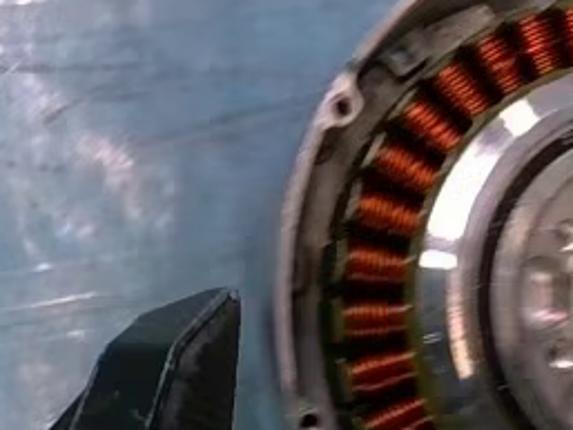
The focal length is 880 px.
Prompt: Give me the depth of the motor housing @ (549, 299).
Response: 4.0 inches

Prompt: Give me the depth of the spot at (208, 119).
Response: 4.9 inches

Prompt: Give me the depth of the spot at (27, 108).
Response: 4.8 inches

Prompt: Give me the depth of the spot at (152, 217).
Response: 4.8 inches

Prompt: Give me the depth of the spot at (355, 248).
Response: 4.2 inches

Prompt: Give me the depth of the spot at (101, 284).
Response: 4.7 inches

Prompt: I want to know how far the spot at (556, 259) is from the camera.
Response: 4.0 inches

